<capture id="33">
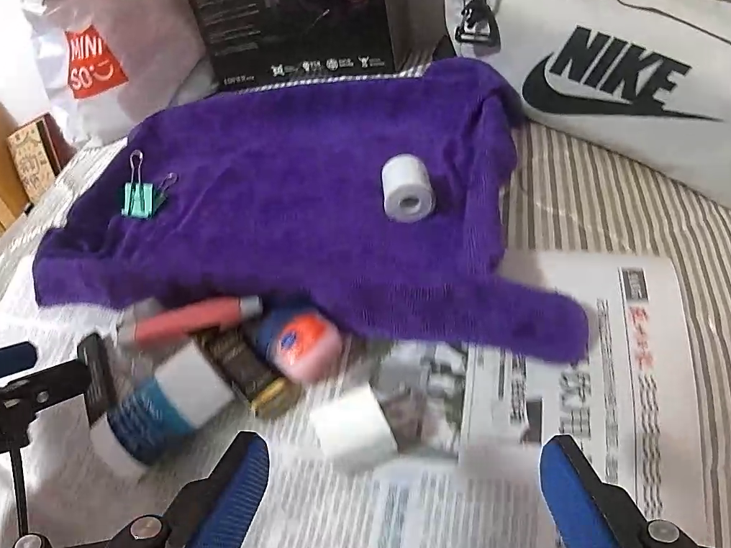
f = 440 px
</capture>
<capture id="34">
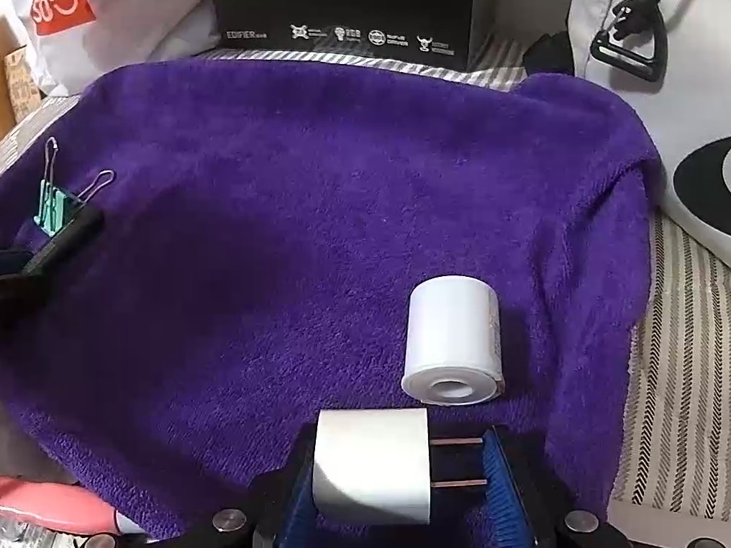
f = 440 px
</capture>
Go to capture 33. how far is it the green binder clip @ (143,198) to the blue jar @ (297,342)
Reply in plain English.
It's about 22cm.
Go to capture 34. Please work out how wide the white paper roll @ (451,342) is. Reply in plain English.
3cm
